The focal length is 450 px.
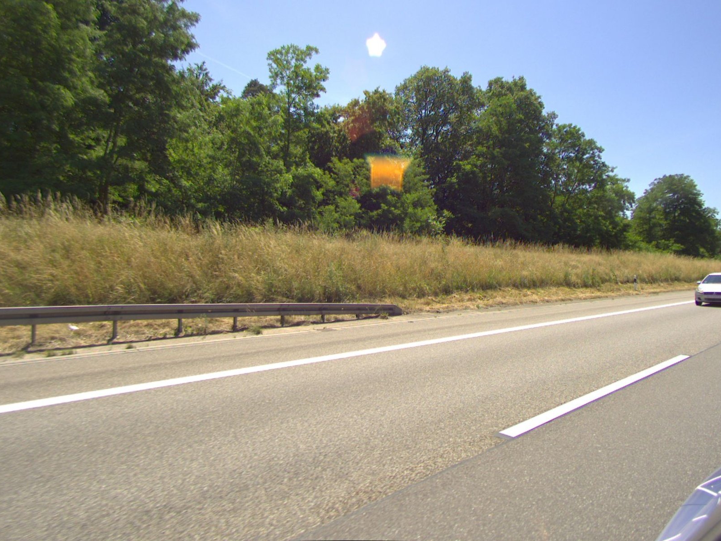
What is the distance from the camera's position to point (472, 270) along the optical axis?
67.8ft

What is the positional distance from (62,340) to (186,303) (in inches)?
93.2

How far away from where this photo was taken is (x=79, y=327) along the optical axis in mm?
8791

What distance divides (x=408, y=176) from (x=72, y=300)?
29.9 m

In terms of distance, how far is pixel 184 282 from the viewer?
1180 centimetres

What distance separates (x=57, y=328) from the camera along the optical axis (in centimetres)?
858

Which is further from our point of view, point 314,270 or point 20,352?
point 314,270

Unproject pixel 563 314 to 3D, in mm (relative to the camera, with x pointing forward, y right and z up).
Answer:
(15112, 6774, -1409)

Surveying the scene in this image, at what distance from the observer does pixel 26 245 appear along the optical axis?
10.6 m

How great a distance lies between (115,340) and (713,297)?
23.4 m

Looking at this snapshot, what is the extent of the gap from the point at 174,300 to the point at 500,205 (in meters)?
39.2

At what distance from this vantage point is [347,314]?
43.6 feet

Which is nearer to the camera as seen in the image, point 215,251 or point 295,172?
point 215,251

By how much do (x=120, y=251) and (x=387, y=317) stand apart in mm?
7544

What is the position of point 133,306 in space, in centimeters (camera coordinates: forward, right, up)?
(905, -463, -70)

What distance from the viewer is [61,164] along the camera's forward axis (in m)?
16.8

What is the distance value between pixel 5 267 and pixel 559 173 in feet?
182

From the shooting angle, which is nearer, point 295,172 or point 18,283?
point 18,283

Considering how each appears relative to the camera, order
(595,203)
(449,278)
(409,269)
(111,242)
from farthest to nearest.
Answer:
(595,203), (449,278), (409,269), (111,242)

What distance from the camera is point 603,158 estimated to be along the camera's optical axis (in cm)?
5895

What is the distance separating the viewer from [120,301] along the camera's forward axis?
34.5ft

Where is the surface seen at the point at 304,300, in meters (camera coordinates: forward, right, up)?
(13.93, -1.74, -0.88)

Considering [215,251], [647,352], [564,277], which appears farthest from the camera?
[564,277]
